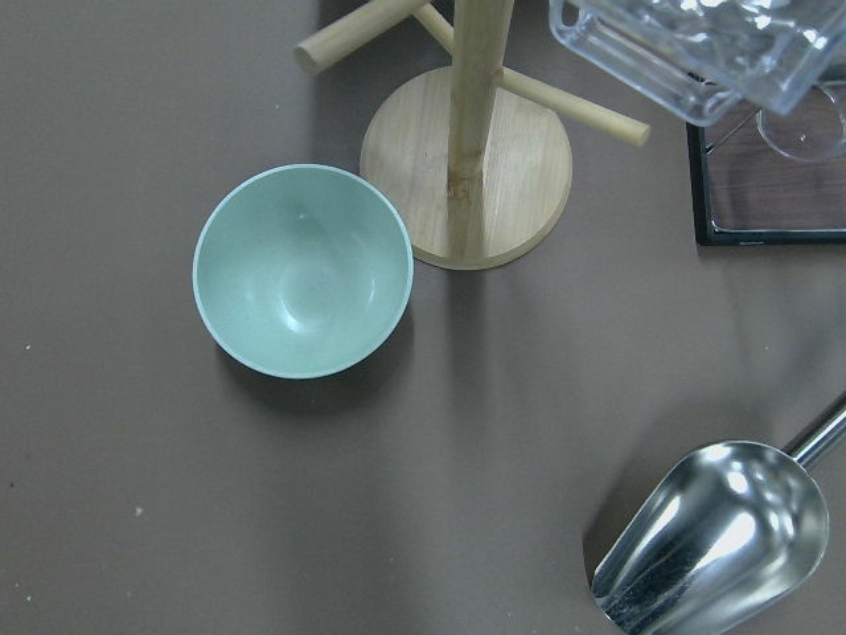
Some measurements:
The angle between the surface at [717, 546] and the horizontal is 8 degrees.
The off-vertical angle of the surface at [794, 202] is 89 degrees.
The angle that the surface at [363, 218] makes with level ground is 56 degrees.
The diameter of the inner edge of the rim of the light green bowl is 127 millimeters.
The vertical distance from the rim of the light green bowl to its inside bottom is 49 millimeters.
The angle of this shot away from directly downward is 10 degrees.
